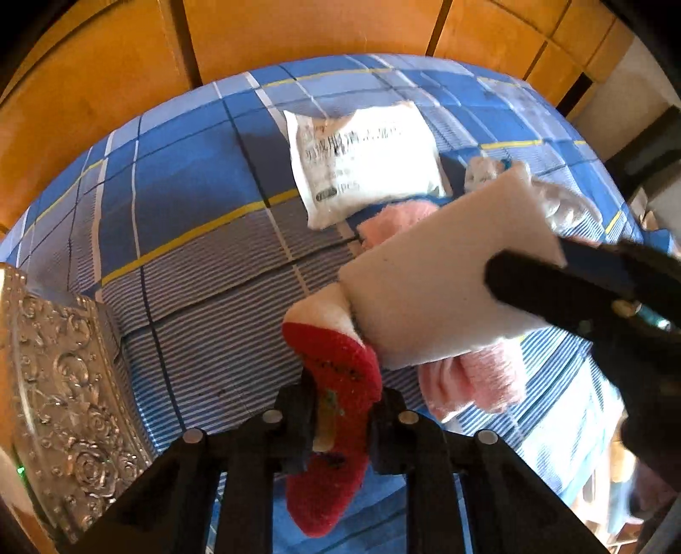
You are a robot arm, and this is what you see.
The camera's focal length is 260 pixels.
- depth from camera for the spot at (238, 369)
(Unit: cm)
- 11 centimeters
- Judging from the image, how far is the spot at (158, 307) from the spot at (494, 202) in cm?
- 16 centimeters
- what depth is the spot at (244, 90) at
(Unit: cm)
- 18 centimeters
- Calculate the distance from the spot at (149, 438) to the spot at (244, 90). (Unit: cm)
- 29 centimeters
